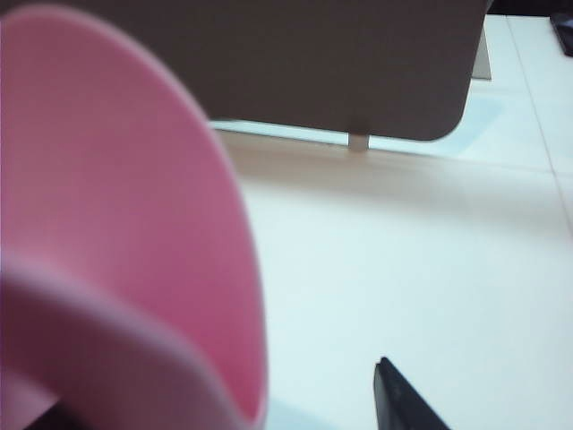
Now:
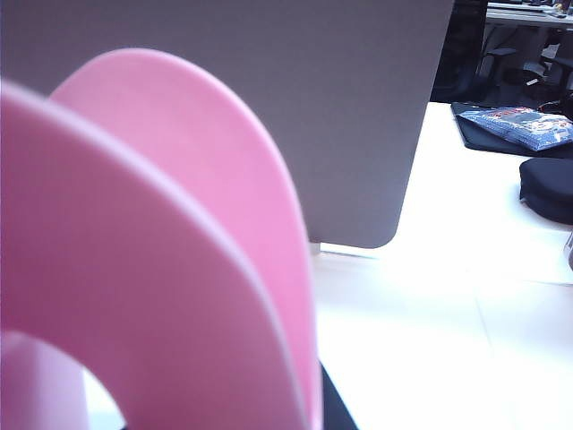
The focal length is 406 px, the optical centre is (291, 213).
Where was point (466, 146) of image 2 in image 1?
[567, 54]
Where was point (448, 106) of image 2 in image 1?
[547, 19]
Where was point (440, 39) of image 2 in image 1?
out of view
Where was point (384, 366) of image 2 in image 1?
[432, 259]
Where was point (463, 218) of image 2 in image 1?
[556, 120]
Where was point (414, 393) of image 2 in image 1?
[468, 288]
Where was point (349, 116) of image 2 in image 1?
out of view
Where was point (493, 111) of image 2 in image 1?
out of view
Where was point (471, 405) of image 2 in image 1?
[545, 305]
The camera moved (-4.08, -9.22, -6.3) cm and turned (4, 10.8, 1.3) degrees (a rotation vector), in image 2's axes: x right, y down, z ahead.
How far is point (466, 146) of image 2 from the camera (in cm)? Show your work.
In image 1: (567, 54)
Lens distortion: small
Without the rotation = (567, 54) rotated by (-4, -10.8, -1.3) degrees = (459, 95)
Shift in y = 95 - 146 = -51 px
Pixels from centre = 95 - 213 = -118 px
Depth = (focal length × move down - pixels from centre × move ahead) / shift = (406 × (-9.22) - (-118) × (-6.3)) / (-51) = (-3743.32 - 743.4) / (-51) = -4486.72 / (-51) = 88.0 cm
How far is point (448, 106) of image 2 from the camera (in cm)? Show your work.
In image 1: (547, 19)
Lens distortion: small
Without the rotation = (547, 19) rotated by (-4, -10.8, -1.3) degrees = (441, 64)
Shift in y = 64 - 106 = -42 px
Pixels from centre = 64 - 213 = -149 px
Depth = (focal length × move down - pixels from centre × move ahead) / shift = (406 × (-9.22) - (-149) × (-6.3)) / (-42) = (-3743.32 - 938.7) / (-42) = -4682.02 / (-42) = 111.5 cm
